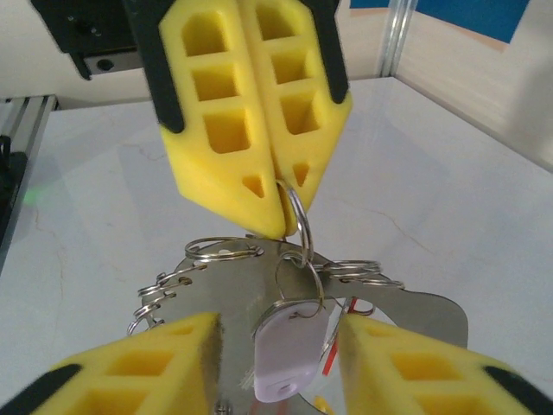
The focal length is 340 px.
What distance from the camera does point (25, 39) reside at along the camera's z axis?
0.562 metres

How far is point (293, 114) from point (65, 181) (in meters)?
0.440

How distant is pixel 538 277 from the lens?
347 millimetres

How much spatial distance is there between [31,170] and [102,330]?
0.951 feet

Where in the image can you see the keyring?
(350,267)

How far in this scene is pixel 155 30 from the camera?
0.078 meters

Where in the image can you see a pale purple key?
[289,350]

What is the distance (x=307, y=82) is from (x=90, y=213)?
377mm

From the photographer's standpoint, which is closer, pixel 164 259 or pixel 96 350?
pixel 96 350

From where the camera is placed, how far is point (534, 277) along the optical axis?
0.347m

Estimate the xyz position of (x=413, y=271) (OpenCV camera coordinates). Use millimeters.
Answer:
(142, 66, 346)

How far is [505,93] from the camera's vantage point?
1.879ft

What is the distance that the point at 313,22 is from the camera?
89mm

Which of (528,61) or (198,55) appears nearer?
(198,55)

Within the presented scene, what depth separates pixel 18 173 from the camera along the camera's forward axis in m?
0.432

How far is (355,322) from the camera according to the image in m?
0.084

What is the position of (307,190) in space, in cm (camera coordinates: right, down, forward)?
(0.8, -0.4, 8.9)

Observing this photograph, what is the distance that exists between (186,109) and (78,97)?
69.5cm

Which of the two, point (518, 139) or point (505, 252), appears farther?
point (518, 139)
